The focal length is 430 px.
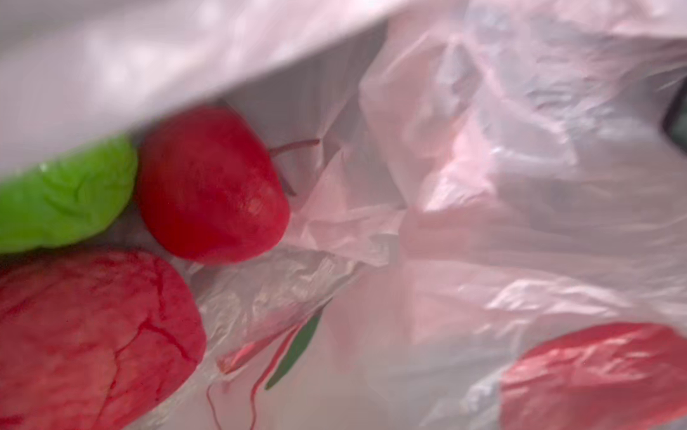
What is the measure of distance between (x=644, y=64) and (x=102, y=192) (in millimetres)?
164

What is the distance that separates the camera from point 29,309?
13.3 cm

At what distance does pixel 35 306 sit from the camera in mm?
134

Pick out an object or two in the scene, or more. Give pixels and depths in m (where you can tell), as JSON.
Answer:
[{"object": "small red apple", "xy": [213, 187]}, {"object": "green apple", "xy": [35, 200], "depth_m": 0.135}]

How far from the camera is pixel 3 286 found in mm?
137

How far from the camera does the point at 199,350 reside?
6.36 inches

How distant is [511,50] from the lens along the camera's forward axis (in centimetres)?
10.1

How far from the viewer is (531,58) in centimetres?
10.4

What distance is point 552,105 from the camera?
0.112 meters

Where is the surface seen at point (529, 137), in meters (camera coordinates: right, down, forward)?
(0.052, -0.020, 0.116)

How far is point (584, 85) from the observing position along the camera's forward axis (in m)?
0.108

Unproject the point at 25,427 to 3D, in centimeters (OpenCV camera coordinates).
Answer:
(-9.2, 5.8, 12.7)
